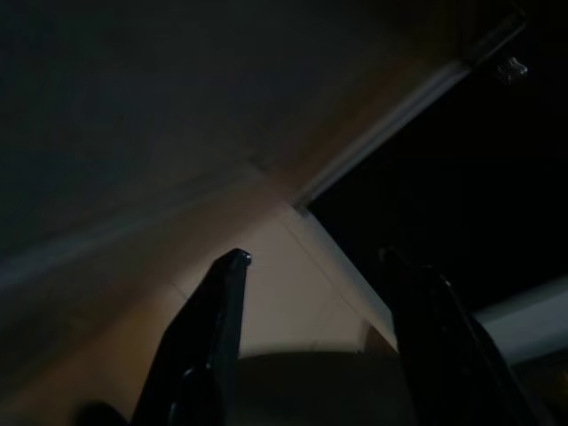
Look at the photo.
Tell me if the spot at pixel 215,265 is farther away than the spot at pixel 501,357.

yes

Tell me if the spot at pixel 105,364 is farther away than the spot at pixel 216,354.

yes

Please tell me the depth of the spot at pixel 501,382 as seen from the camera. (Unit: mm) No need to be exact.

The camera is 63 mm from the spot at pixel 501,382.

